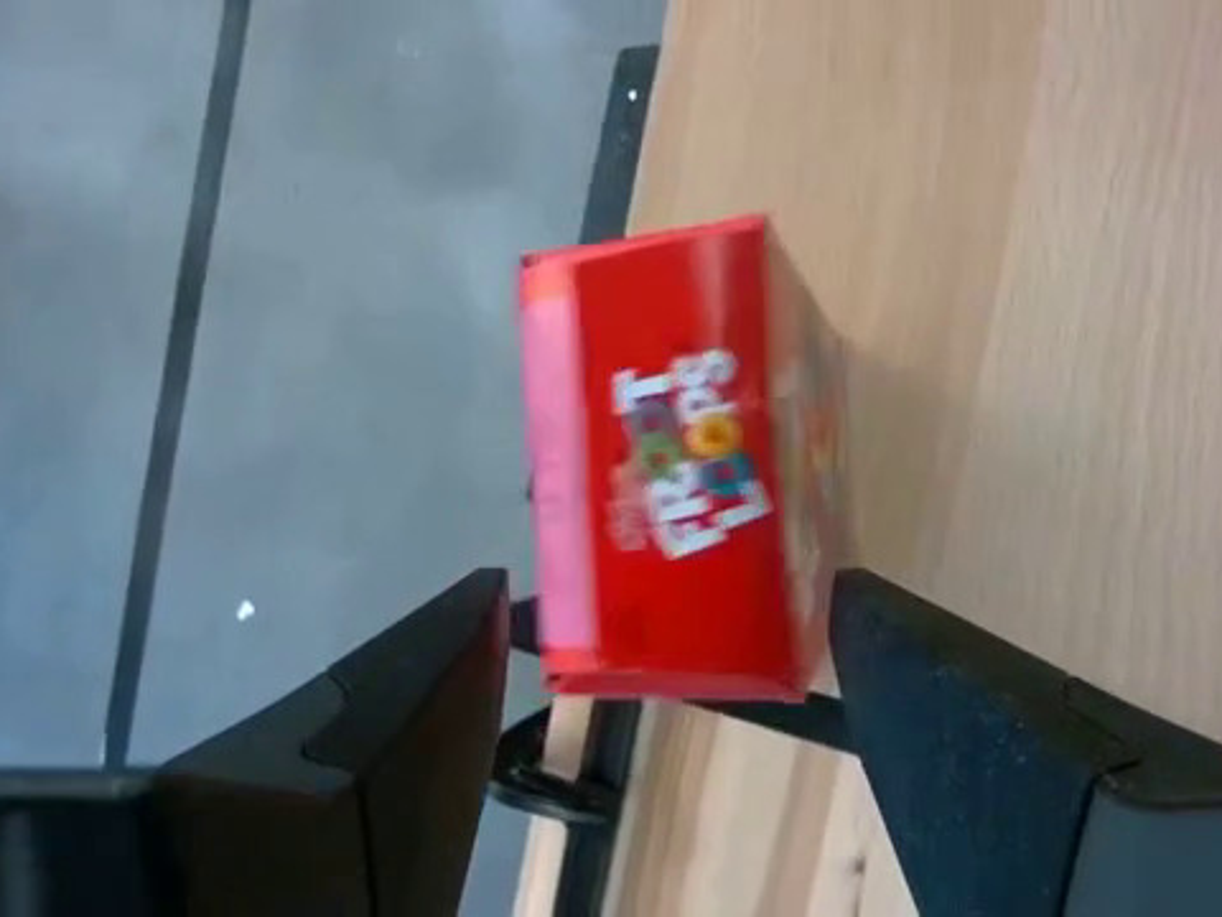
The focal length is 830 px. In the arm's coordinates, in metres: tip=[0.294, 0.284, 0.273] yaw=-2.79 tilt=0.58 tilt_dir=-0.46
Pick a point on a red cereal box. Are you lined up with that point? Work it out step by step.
Red cereal box: pixel (678, 368)
Going straight down, the gripper lands at: (699, 604)
Gap right in the image ≈ -0.002 m
Gap up in the image ≈ 0.034 m
Image right, in the arm's axes = (cos(yaw), sin(yaw)) = (cos(-2.79), sin(-2.79)) = (-0.939, -0.344)
Image up, in the arm's axes = (-sin(yaw), cos(yaw)) = (0.344, -0.939)
Move = gap right × image right + gap up × image up = -0.002 × (-0.939, -0.344) + 0.034 × (0.344, -0.939) = (0.014, -0.031) m
Target = tip + move = (0.294, 0.284) + (0.014, -0.031) = (0.308, 0.253) m
Length of the move = √(0.014² + (-0.031)²) = 0.034 m
Lined up (within 0.02 m)? 0.034 ≥ 0.02, so no
